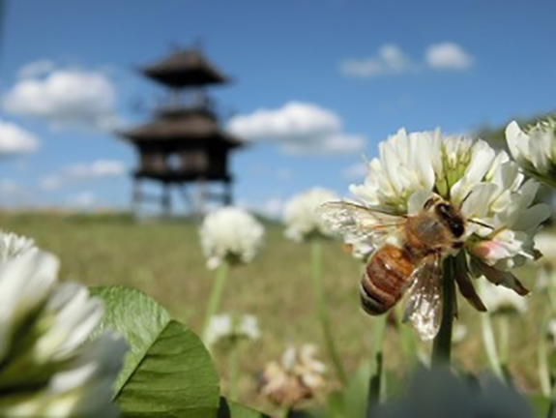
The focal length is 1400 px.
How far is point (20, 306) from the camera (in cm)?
16.5
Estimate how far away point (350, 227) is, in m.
0.26
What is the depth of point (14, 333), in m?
0.17
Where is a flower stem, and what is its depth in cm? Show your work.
Position in the image: (323, 309)
Edge pixels: (313, 239), (342, 384)
Apparent size = √((342 - 313)² + (384 - 239)²) = 148 px
Physical size ≈ 4.5 cm
Distance = focal length × physical size / apparent size = 1400 × 4.5 / 148 = 42.6 cm
